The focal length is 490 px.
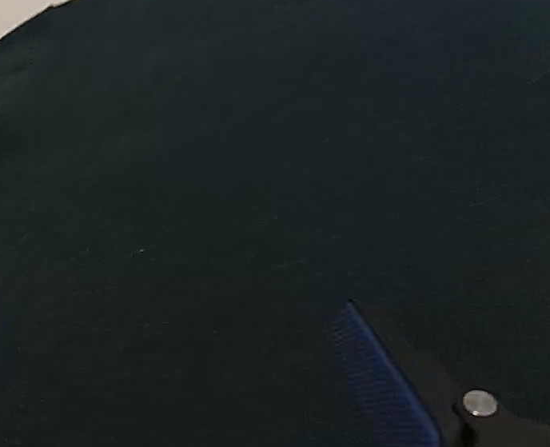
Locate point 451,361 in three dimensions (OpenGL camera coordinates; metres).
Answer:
(0.073, -0.055, -0.185)

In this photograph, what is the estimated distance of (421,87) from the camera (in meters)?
0.254

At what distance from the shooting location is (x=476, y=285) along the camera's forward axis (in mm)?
198

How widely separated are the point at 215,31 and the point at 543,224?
23.7 centimetres

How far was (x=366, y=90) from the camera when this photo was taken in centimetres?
26.2

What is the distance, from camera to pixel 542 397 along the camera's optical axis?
6.59 inches

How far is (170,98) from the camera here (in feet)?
0.950

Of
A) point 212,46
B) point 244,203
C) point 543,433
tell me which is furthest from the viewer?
point 212,46

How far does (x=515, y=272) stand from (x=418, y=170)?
6.8cm

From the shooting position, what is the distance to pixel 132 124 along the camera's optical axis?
0.286 metres

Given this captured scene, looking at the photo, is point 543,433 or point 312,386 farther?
point 312,386

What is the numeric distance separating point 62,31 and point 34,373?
28.6cm

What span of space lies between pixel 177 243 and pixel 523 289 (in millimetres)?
163

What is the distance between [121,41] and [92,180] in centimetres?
12.7

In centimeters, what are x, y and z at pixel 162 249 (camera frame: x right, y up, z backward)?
(-5.5, -1.3, -23.8)

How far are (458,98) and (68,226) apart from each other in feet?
0.735

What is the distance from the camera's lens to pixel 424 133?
240 mm

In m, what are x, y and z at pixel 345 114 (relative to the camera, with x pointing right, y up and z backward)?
(0.039, 0.056, -0.256)

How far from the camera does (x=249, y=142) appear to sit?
261 mm

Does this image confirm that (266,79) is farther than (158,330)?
Yes

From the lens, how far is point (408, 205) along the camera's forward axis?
0.223 metres

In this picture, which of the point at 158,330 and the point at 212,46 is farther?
the point at 212,46

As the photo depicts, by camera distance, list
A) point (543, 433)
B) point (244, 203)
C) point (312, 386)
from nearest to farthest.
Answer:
point (543, 433), point (312, 386), point (244, 203)
